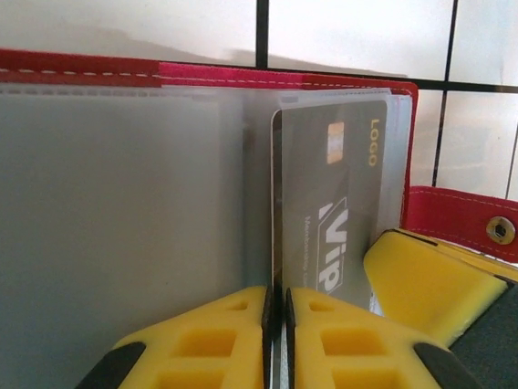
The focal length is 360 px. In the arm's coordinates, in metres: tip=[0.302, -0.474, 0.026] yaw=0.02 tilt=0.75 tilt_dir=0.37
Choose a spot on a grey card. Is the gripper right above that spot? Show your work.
Grey card: at (336, 197)
Going straight down, the gripper lands at: (280, 303)
Error right in the image ≈ 0.025 m
Error up in the image ≈ 0.022 m
Image right, in the arm's axes = (cos(yaw), sin(yaw)) = (cos(0.02), sin(0.02)) = (1.000, 0.020)
Image up, in the arm's axes = (-sin(yaw), cos(yaw)) = (-0.020, 1.000)
Move = error right × image right + error up × image up = 0.025 × (1.000, 0.020) + 0.022 × (-0.020, 1.000) = (0.025, 0.022) m
New position = tip + move = (0.302, -0.474) + (0.025, 0.022) = (0.327, -0.452) m
Length of the move = √(0.025² + 0.022²) = 0.033 m
Lined up (within 0.02 m)? 0.033 ≥ 0.02, so no
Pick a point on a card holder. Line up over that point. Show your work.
Card holder: at (76, 68)
Going straight down, the gripper lands at: (280, 303)
Error right in the image ≈ -0.039 m
Error up in the image ≈ 0.058 m
Image right, in the arm's axes = (cos(yaw), sin(yaw)) = (cos(0.02), sin(0.02)) = (1.000, 0.020)
Image up, in the arm's axes = (-sin(yaw), cos(yaw)) = (-0.020, 1.000)
Move = error right × image right + error up × image up = -0.039 × (1.000, 0.020) + 0.058 × (-0.020, 1.000) = (-0.040, 0.057) m
New position = tip + move = (0.302, -0.474) + (-0.040, 0.057) = (0.262, -0.417) m
Length of the move = √((-0.040)² + 0.057²) = 0.070 m
Lined up to begin with (within 0.02 m)? 0.070 ≥ 0.02, so no
